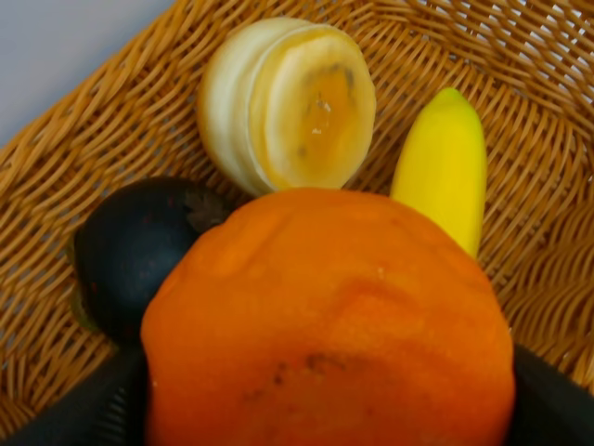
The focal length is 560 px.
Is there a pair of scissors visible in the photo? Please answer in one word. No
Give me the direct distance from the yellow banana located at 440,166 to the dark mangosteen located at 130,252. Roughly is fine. 11 centimeters
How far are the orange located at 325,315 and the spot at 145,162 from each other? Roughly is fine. 15 centimeters
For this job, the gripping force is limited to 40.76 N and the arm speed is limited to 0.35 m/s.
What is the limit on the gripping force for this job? The gripping force is limited to 40.76 N.
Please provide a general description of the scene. A brown woven basket holds several fruit-like items. A bright orange, wrinkled item dominates the foreground, with a dark round item, a pale rounded item and a yellow elongated item beside and behind it. A plain grey surface is visible beyond the rim of the basket.
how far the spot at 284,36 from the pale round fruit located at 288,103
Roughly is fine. 2 centimeters
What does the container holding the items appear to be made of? The container appears to be made of woven wicker.
